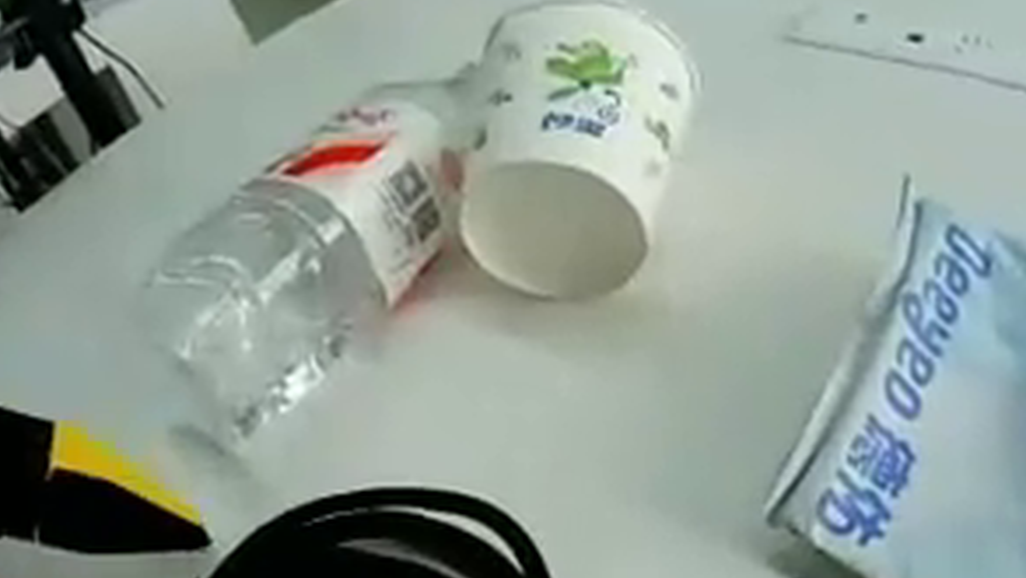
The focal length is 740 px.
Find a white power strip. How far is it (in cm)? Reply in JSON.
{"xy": [901, 36], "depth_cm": 27.4}
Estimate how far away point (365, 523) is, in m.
0.172
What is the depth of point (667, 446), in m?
0.169
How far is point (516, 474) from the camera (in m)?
0.178
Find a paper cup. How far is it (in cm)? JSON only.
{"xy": [583, 82], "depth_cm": 19.0}
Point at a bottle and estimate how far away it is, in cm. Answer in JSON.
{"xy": [295, 271], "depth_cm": 19.8}
